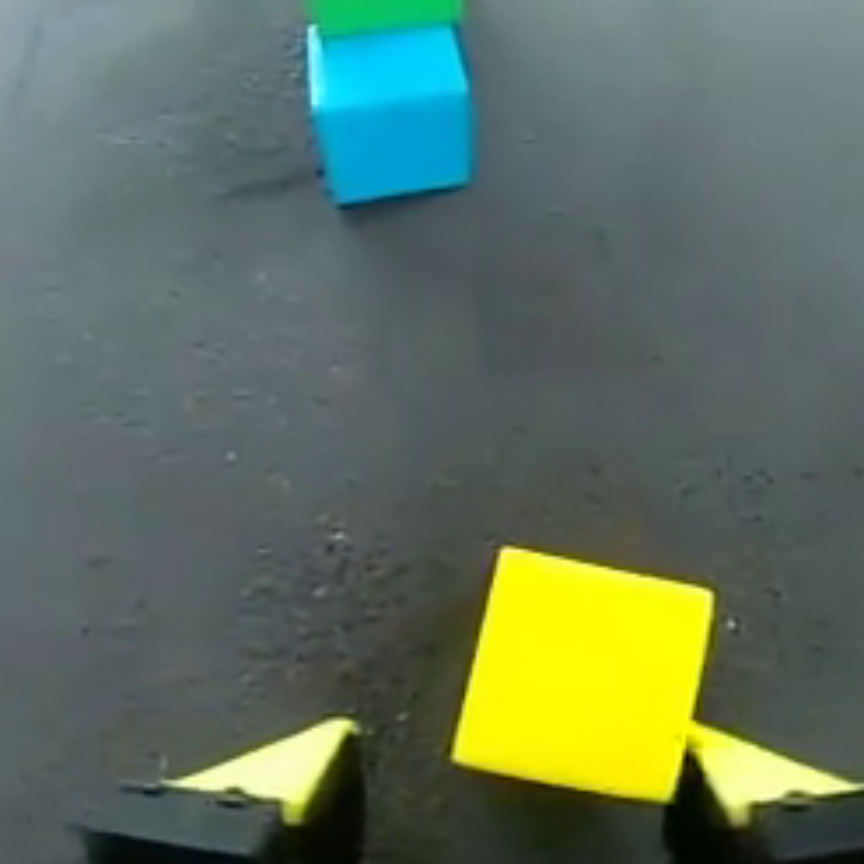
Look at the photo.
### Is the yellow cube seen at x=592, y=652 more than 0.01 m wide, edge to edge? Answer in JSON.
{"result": true}

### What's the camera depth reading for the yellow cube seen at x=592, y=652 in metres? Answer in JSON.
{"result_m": 0.097}

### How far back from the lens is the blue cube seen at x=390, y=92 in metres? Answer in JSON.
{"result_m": 0.127}

